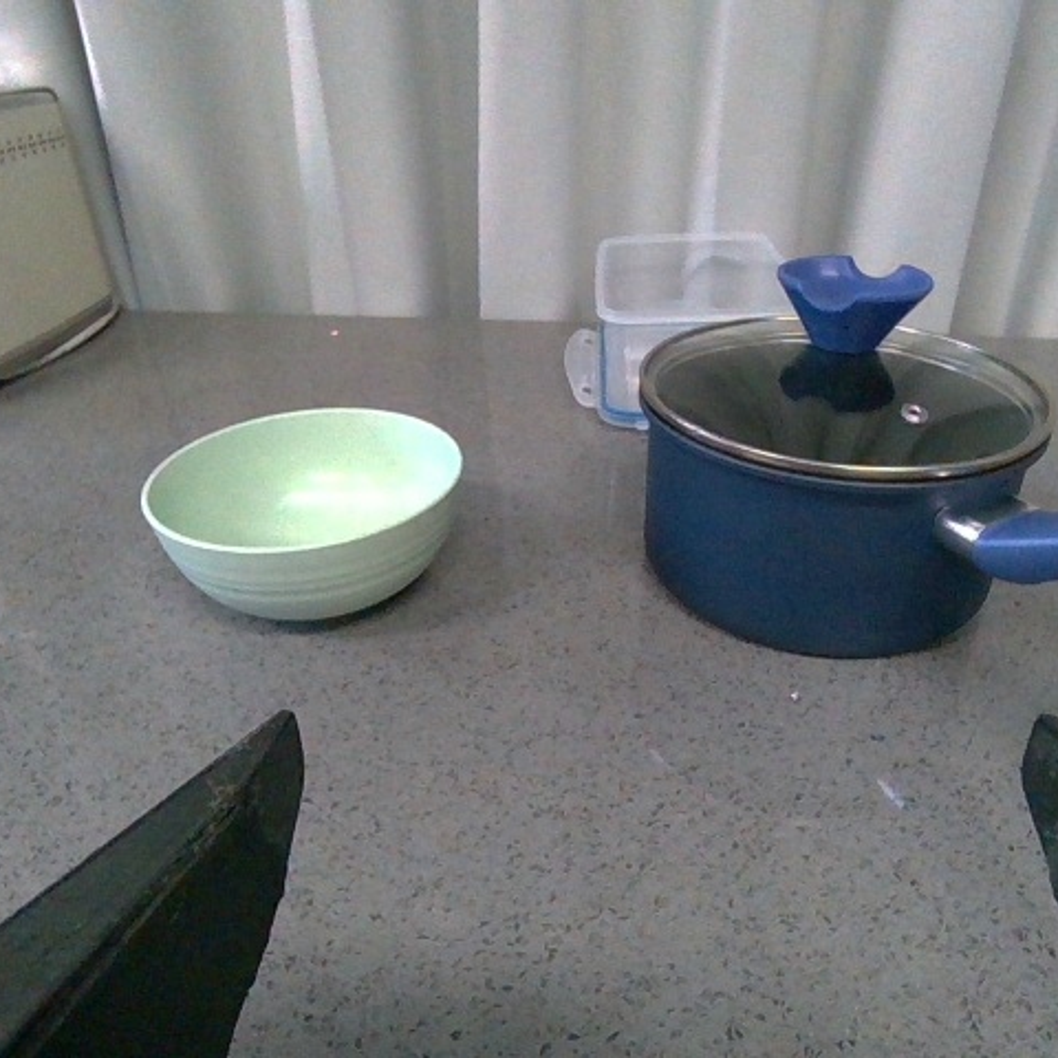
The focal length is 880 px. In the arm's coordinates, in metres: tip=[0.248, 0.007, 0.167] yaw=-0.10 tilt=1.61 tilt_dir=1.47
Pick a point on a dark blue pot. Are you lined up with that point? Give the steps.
Dark blue pot: at (843, 488)
Where the gripper would land if it went straight down: below the image
Gap right in the image ≈ 0.086 m
Gap up in the image ≈ 0.207 m
Image right, in the arm's axes = (cos(yaw), sin(yaw)) = (cos(-0.10), sin(-0.10)) = (0.995, -0.100)
Image up, in the arm's axes = (-sin(yaw), cos(yaw)) = (0.100, 0.995)
Move = gap right * image right + gap up * image up = 0.086 * (0.995, -0.100) + 0.207 * (0.100, 0.995) = (0.106, 0.197) m
Goal = tip + move = (0.248, 0.007) + (0.106, 0.197) = (0.354, 0.204) m
Length of the move = sqrt(0.106^2 + 0.197^2) = 0.224 m
Lined up (within 0.02 m)? 0.224 >= 0.02, so no
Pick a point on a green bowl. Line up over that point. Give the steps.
Green bowl: at (303, 508)
Where the gripper would land if it went straight down: below the image
Gap right in the image ≈ -0.146 m
Gap up in the image ≈ 0.315 m
Image right, in the arm's axes = (cos(yaw), sin(yaw)) = (cos(-0.10), sin(-0.10)) = (0.995, -0.100)
Image up, in the arm's axes = (-sin(yaw), cos(yaw)) = (0.100, 0.995)
Move = gap right * image right + gap up * image up = -0.146 * (0.995, -0.100) + 0.315 * (0.100, 0.995) = (-0.114, 0.328) m
Goal = tip + move = (0.248, 0.007) + (-0.114, 0.328) = (0.134, 0.335) m
Length of the move = sqrt((-0.114)^2 + 0.328^2) = 0.347 m
Lined up to begin with (within 0.02 m)? 0.347 >= 0.02, so no
